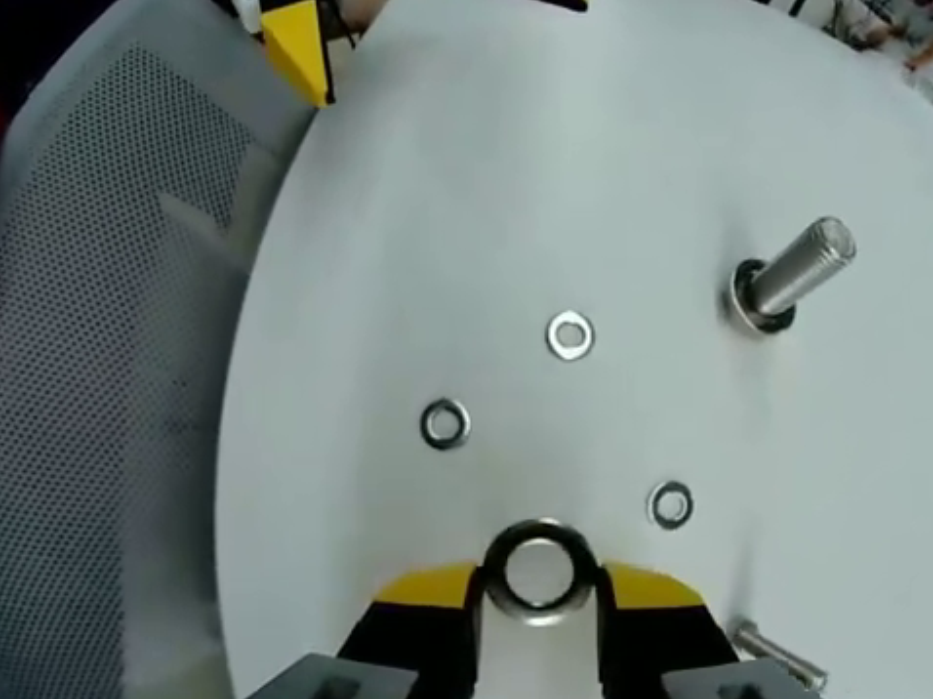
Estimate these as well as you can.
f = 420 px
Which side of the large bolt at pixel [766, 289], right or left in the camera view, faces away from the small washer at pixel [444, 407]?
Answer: right
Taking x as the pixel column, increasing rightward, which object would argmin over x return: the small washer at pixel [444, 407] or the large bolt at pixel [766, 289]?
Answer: the small washer
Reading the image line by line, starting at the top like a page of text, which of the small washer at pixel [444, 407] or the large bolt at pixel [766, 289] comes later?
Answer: the small washer
